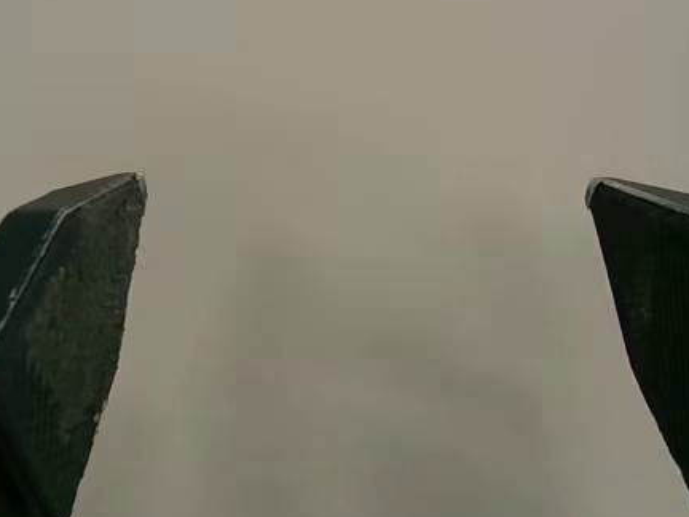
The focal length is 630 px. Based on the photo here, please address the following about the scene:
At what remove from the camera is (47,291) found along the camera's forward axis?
6.5cm

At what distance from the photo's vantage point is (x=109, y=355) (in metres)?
0.08

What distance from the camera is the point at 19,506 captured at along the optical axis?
0.211 ft

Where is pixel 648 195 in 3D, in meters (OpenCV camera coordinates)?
(0.040, -0.008, 0.082)

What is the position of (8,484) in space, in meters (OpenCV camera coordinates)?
(-0.033, 0.022, 0.062)

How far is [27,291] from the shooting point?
2.42 inches

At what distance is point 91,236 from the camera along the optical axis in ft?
0.25

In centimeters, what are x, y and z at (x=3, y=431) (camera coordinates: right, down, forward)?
(-3.2, 1.6, 5.8)

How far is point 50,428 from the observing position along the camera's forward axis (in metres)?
0.07

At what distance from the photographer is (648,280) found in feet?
0.27

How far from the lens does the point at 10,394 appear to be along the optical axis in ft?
0.19

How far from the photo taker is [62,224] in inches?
2.69
